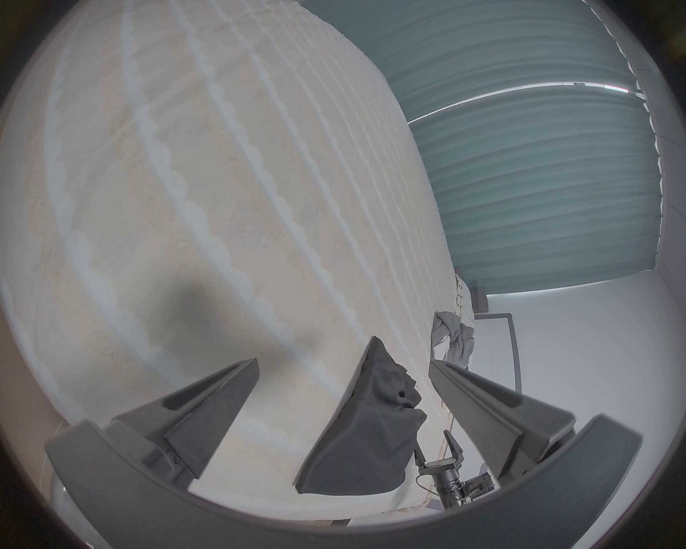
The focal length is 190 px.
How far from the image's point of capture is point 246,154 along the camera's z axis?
138 mm

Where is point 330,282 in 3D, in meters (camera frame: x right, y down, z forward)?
(-0.013, 0.009, 0.208)

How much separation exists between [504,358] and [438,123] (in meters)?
1.75

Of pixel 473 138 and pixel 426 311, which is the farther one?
pixel 473 138

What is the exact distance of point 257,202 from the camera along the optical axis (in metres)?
0.14

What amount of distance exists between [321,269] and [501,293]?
207.4cm

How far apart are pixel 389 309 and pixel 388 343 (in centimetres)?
6.0

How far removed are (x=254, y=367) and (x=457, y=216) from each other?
170.2cm

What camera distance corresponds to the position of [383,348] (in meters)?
0.26

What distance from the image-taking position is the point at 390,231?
0.36 m

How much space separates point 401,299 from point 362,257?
0.512 feet

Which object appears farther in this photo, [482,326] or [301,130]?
[482,326]

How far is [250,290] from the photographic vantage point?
0.442ft

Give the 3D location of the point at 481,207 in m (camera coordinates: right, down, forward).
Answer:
(1.104, -0.535, 1.214)

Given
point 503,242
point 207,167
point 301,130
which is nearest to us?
point 207,167

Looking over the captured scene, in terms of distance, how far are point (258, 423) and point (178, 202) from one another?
17.6 centimetres

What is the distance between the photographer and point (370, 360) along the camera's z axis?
23.2 cm

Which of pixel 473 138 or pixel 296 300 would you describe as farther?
pixel 473 138

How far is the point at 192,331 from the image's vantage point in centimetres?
9.7

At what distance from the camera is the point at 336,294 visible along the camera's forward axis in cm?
21.2

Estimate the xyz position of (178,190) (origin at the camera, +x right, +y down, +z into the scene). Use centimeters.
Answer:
(-11.3, -5.8, 9.5)

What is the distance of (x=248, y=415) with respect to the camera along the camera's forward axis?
0.374 feet

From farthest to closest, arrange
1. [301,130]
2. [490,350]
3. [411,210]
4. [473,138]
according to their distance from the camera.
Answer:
[490,350] > [473,138] > [411,210] > [301,130]
